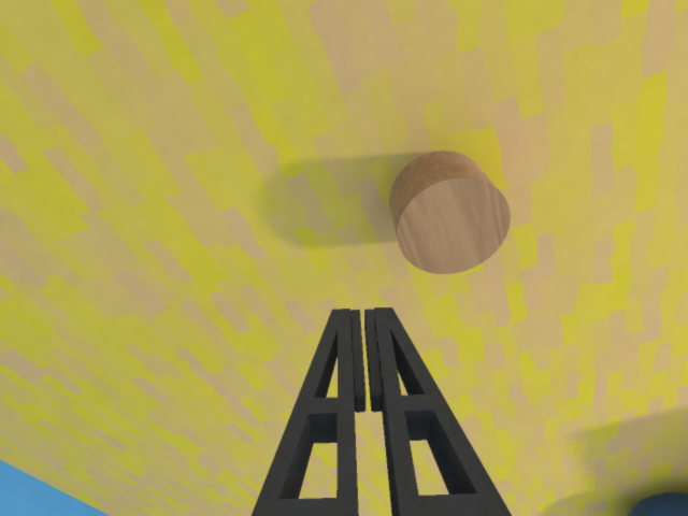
Question: Can you tell how far the point at x=438, y=0 is from the camera, in centimeters?
Answer: roughly 11.1 cm

Question: Find the distance between the cylinder at x=447, y=213 and the point at x=630, y=313. Answer in centimeters.
Answer: roughly 13.8 cm

Question: If I'm looking through this camera, how far away is the cylinder at x=447, y=213, in centimeters?
Answer: roughly 12.5 cm

Question: Range to the point at x=616, y=176, in centimeters?
Answer: roughly 14.5 cm

Question: What's the depth of the point at x=533, y=459 in this frame, in centimeters?
Answer: roughly 27.8 cm

Question: What's the depth of the point at x=674, y=130 in this frame, in centimeters?
Answer: roughly 13.4 cm

